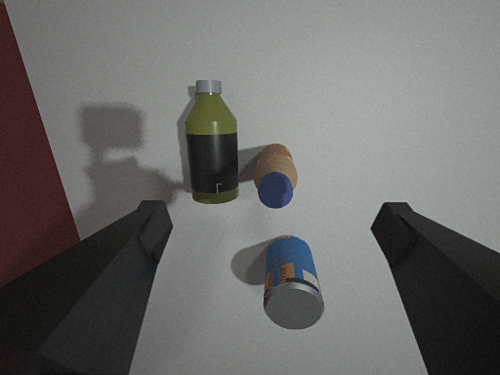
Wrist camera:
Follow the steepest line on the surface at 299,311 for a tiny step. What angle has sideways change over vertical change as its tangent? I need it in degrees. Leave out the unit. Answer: 90
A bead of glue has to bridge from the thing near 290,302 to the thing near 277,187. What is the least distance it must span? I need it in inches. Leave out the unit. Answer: 4
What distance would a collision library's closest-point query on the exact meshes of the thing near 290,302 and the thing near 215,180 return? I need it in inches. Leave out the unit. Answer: 4
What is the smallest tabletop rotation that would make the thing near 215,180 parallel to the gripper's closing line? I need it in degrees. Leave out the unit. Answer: 90
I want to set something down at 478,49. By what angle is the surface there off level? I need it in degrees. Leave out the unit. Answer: 0
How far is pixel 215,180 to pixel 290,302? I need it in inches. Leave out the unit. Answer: 7
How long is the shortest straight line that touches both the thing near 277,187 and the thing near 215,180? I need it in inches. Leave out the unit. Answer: 1
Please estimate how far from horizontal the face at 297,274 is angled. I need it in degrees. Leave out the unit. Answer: 90
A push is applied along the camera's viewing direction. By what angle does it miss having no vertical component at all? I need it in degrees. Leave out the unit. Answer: 69
